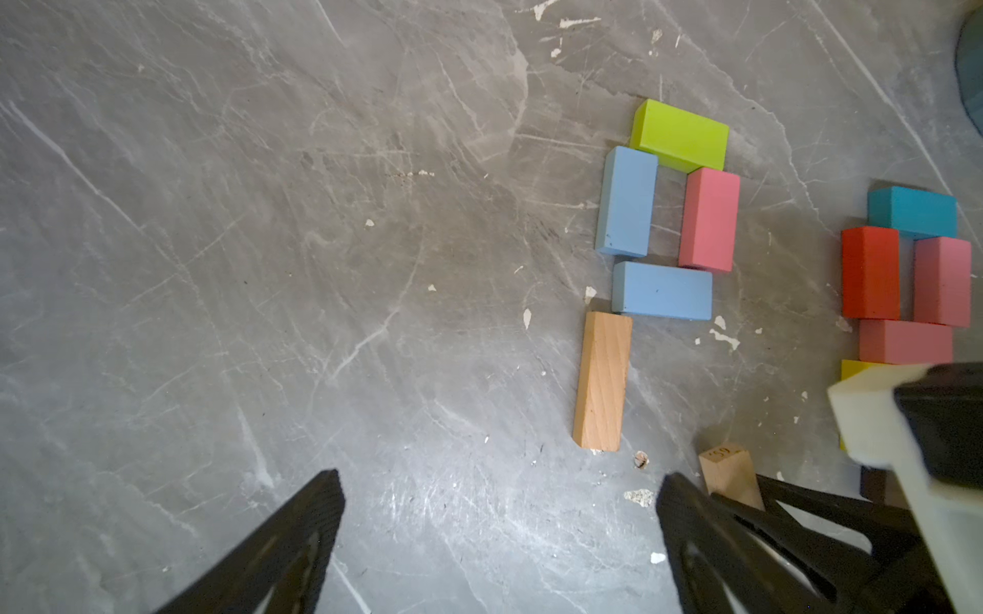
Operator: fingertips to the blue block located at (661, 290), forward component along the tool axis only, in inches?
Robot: 5.1in.
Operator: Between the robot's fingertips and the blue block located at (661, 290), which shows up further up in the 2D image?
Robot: The blue block located at (661, 290).
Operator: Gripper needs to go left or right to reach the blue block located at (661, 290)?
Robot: Right.
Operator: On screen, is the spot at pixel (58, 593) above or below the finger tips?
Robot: Below.
